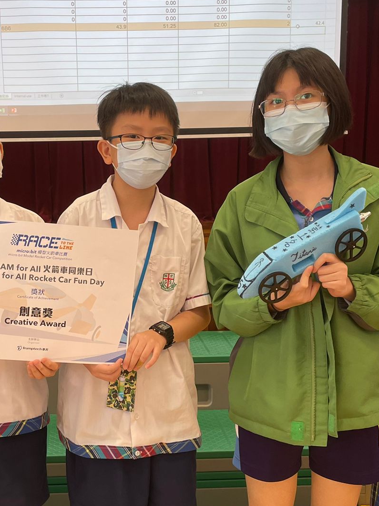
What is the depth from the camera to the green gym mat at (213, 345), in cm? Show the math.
Edge pixels: (189, 346), (235, 345)
Actual size parallel to the image plane ≈ 18.5 cm
Apparent size = sqrt((235 - 189)^2 + (346 - 345)^2) = 46 px
Focal length ≈ 630 px
Depth = focal length * actual size / apparent size = 630 * 18.5 / 46 = 253.4 cm
